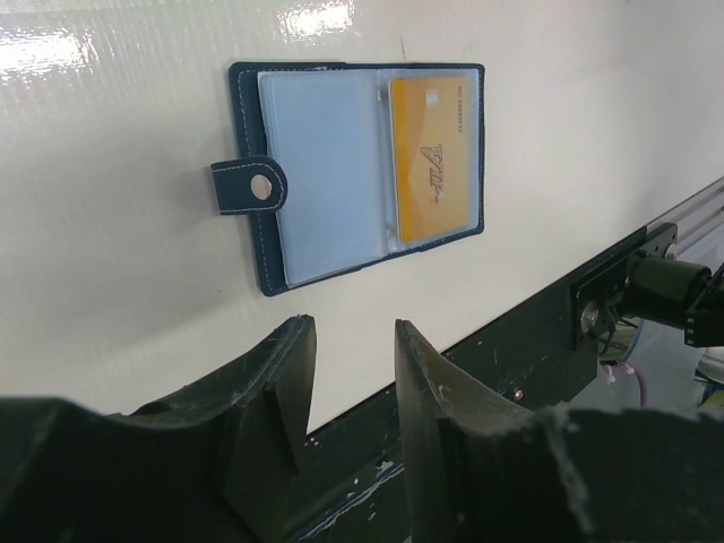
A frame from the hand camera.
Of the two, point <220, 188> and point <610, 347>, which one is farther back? Between point <220, 188> and point <610, 347>, the one lying at greater depth is point <610, 347>.
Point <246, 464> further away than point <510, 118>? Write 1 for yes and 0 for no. 0
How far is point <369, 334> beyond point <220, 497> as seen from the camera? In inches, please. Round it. The depth gap between point <220, 497> and the farther point <369, 334> is 8 inches.
